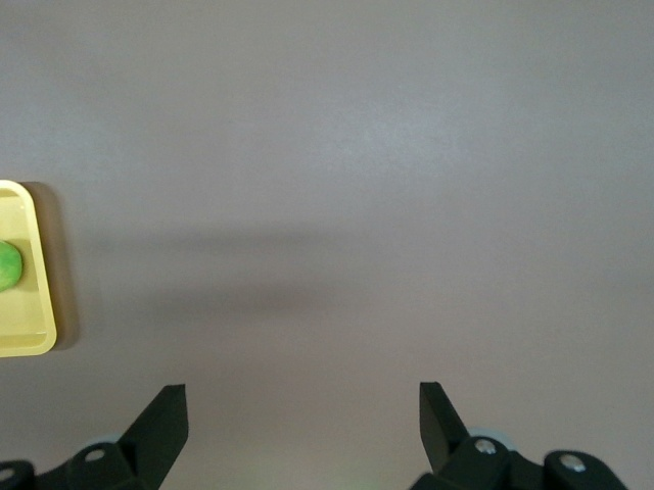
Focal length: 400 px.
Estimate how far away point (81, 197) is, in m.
0.585
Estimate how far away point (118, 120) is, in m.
0.566
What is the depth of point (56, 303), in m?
0.614
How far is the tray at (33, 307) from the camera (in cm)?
61.1
